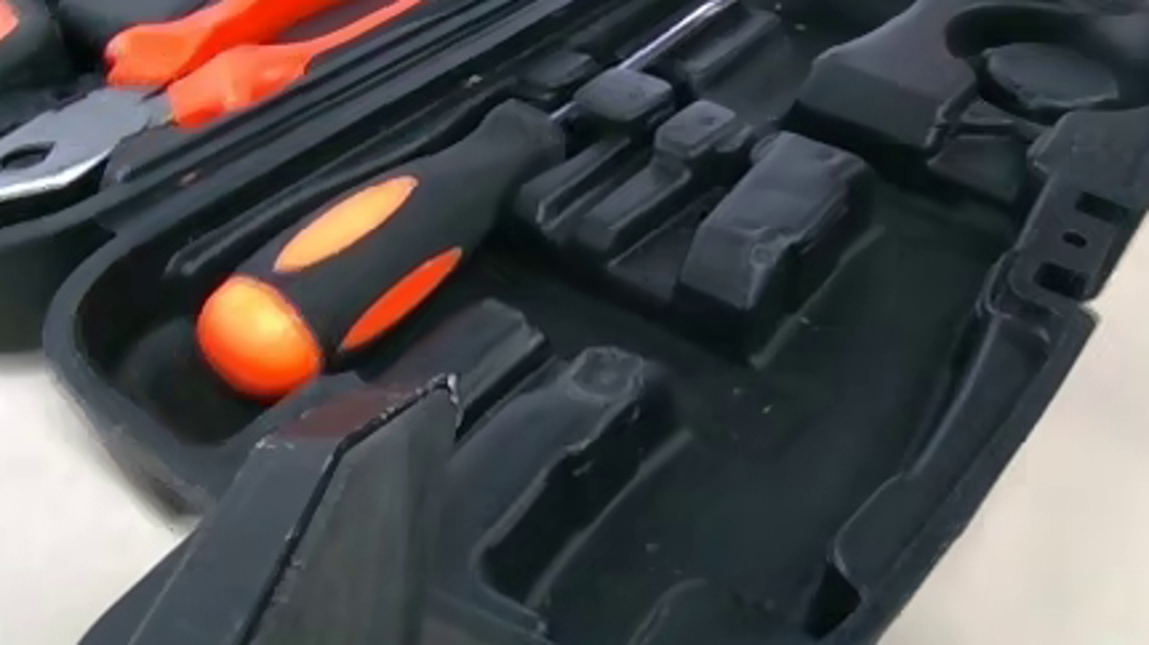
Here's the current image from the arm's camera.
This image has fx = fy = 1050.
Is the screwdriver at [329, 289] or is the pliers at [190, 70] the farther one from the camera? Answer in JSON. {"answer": "pliers"}
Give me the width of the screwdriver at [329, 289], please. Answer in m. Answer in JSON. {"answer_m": 0.023}
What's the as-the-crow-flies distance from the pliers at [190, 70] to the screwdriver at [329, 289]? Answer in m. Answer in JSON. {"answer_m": 0.087}
